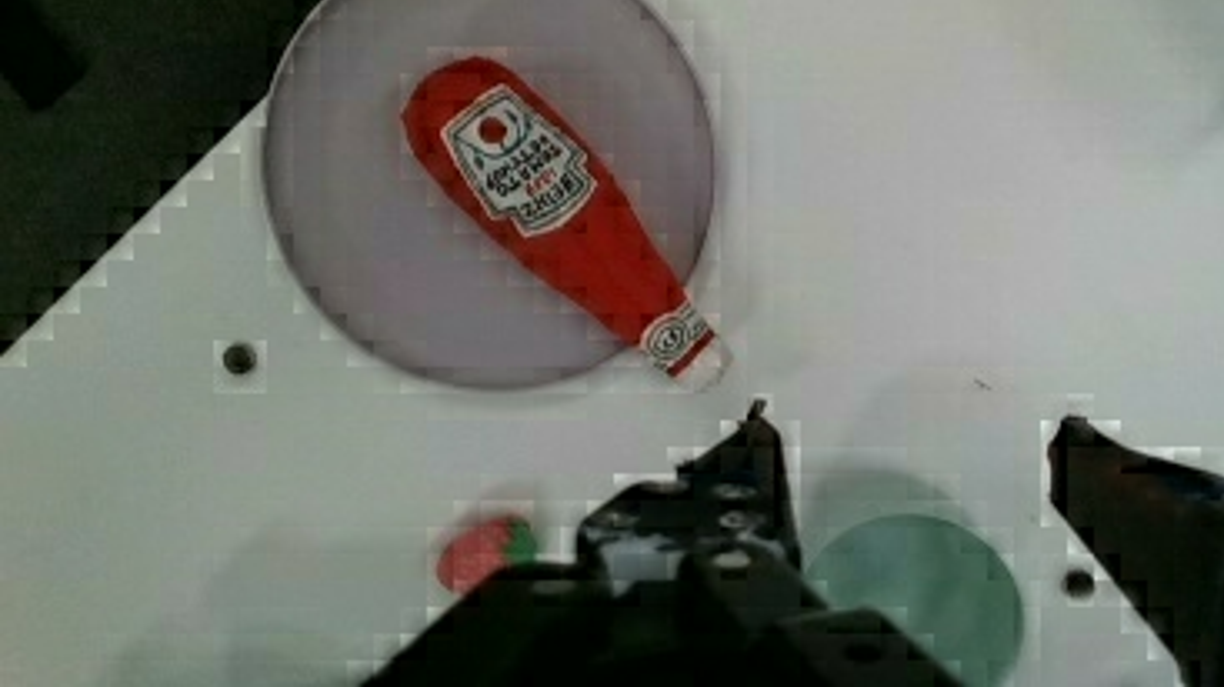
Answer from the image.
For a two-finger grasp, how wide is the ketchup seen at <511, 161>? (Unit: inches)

2.4 in

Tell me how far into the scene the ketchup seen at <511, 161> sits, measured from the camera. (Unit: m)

0.527 m

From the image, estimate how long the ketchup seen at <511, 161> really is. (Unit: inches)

8.6 in

